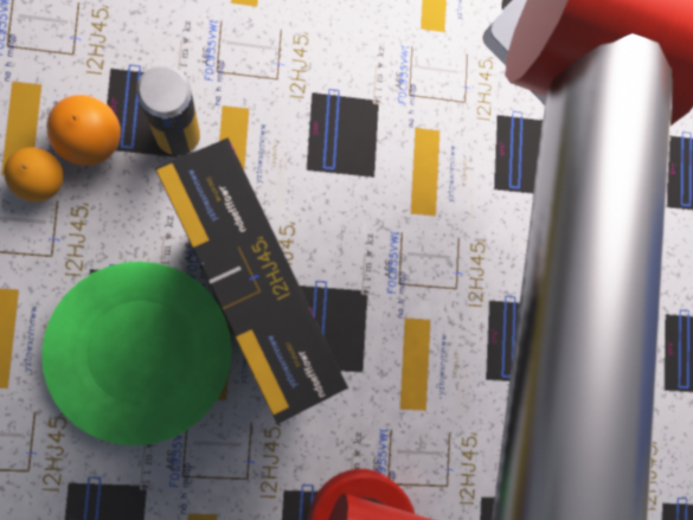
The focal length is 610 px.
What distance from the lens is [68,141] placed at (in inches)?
25.67

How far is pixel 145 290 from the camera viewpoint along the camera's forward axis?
2.291 feet

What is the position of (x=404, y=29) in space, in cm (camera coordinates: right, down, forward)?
(7.4, -29.5, 80.3)

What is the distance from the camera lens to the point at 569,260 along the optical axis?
0.33 metres

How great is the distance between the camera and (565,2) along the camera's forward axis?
36.3 centimetres

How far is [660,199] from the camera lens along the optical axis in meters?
0.34

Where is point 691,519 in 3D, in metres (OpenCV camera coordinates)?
(0.442, 0.333, 0.781)

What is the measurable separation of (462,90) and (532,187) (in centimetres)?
15.4

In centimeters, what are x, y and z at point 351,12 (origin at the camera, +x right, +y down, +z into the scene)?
(0.5, -31.4, 79.4)

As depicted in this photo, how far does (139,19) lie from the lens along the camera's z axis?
2.453 feet

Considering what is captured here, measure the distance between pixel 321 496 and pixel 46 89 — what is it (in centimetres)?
57.0

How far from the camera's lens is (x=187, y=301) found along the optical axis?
2.304ft

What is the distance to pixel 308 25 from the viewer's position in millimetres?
783

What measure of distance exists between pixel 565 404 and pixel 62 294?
58.6cm

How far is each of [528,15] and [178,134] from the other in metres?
0.38

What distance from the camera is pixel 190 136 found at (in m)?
0.69

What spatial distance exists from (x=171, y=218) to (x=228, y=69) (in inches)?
7.78
